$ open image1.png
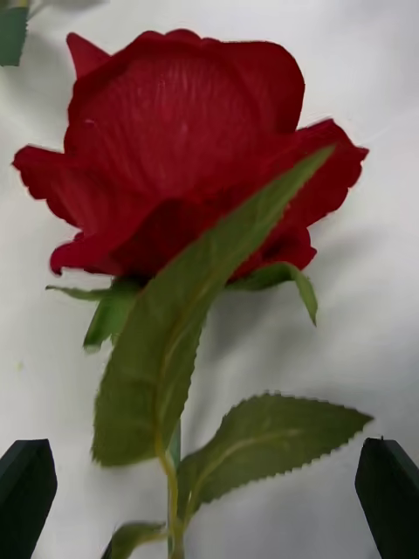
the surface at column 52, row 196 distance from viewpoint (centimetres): 9.5
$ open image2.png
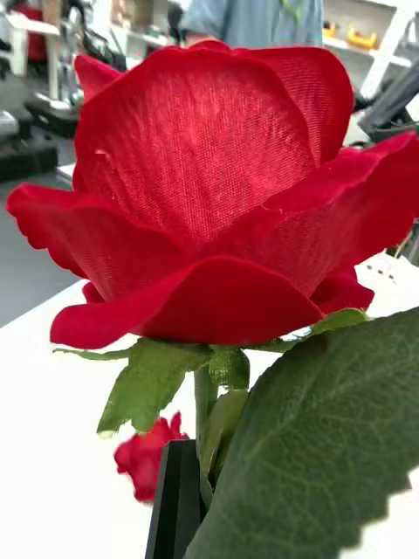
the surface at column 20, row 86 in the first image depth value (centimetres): 14.9
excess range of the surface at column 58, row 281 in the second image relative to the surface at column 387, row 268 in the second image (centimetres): 97.1
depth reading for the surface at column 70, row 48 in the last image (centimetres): 323.6
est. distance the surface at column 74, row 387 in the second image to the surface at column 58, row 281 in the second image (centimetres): 139.7
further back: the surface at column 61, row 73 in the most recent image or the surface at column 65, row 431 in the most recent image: surface at column 61, row 73 in the most recent image
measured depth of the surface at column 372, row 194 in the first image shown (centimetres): 13.8
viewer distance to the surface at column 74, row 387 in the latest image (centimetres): 44.5
